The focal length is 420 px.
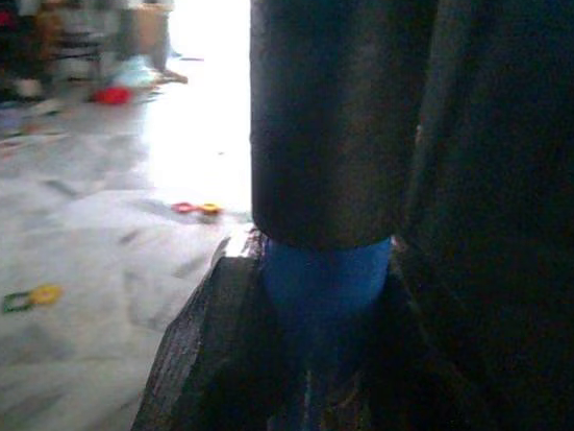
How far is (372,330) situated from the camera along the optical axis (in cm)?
7.1

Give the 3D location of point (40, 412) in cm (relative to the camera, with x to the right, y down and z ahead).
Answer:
(-53.0, 42.2, 88.9)

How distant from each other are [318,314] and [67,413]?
1.043 m

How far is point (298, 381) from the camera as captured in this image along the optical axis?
0.237 feet

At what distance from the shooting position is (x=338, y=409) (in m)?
0.077

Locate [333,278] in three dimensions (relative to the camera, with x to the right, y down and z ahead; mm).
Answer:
(7, 9, 63)

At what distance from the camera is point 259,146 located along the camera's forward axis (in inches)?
2.48

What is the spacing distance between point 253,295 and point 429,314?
2.7 centimetres

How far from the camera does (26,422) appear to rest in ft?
2.849

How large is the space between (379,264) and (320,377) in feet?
0.074

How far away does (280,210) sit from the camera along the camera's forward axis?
0.198ft

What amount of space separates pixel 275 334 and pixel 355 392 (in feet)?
0.071

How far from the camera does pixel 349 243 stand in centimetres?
6.1

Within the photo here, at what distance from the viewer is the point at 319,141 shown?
0.183 feet

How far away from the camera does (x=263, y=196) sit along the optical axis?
6.3cm

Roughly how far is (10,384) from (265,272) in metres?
1.122

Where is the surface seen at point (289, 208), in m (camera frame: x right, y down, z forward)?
(0.000, -0.001, 0.059)
